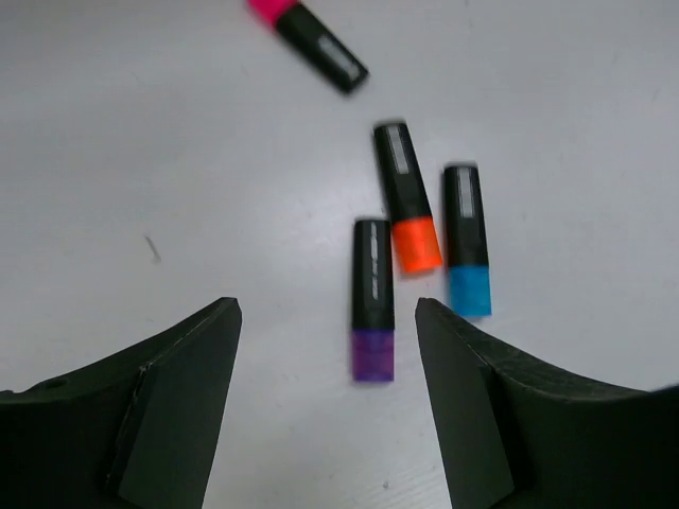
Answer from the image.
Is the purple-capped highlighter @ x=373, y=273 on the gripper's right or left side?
right
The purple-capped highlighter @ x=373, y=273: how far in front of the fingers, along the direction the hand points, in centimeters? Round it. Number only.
8
